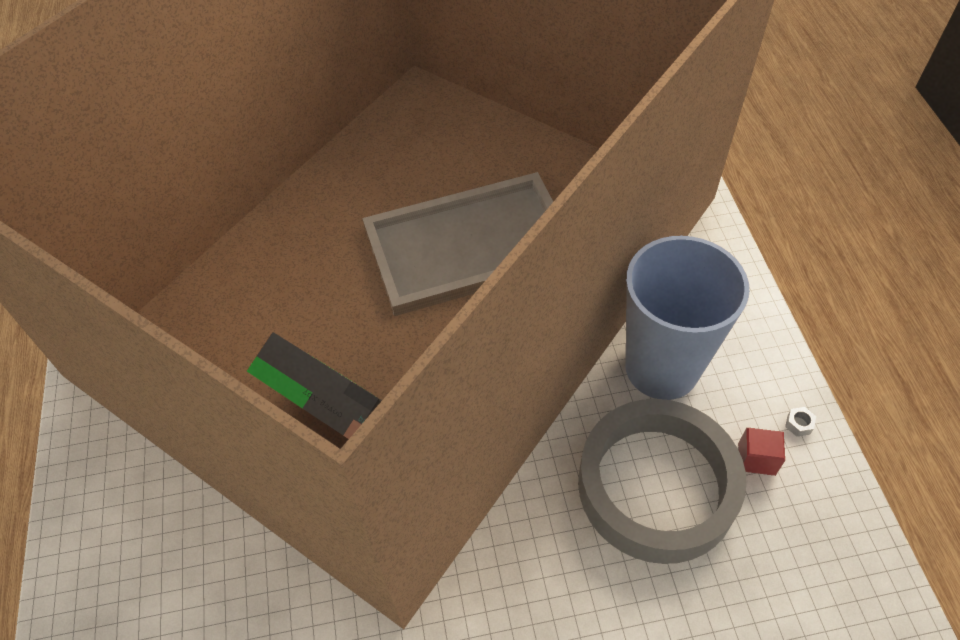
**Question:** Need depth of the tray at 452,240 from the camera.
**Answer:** The tray at 452,240 sits about 63.1 cm away.

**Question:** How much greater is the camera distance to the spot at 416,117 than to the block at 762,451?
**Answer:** It's 20.9 cm farther away.

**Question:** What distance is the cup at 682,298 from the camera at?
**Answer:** Roughly 54.6 cm from the viewpoint.

